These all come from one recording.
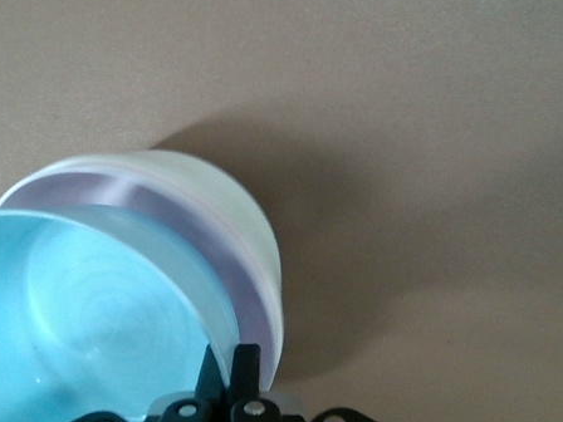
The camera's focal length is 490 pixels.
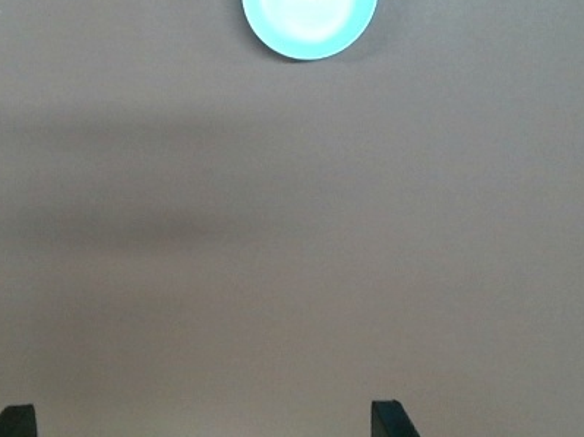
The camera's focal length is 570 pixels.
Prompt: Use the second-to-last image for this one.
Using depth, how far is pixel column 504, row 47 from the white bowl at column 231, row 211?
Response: ~12.3 centimeters

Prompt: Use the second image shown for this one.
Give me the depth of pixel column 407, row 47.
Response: ~55.5 centimeters

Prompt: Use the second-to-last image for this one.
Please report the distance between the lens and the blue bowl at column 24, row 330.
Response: ~18.6 centimeters

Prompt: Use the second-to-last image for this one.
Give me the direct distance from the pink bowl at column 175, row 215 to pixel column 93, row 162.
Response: ~4.4 centimeters

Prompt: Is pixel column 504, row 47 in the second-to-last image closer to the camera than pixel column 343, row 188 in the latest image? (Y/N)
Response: Y

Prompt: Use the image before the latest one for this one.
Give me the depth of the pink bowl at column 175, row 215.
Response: ~16.8 centimeters

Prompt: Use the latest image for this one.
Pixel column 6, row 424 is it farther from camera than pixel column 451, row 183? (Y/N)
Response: N

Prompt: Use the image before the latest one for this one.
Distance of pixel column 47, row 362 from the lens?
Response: ~19.0 centimeters

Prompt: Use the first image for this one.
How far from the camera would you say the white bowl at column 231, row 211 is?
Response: ~18.7 centimeters

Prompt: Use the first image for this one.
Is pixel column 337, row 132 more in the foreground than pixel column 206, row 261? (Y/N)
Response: N

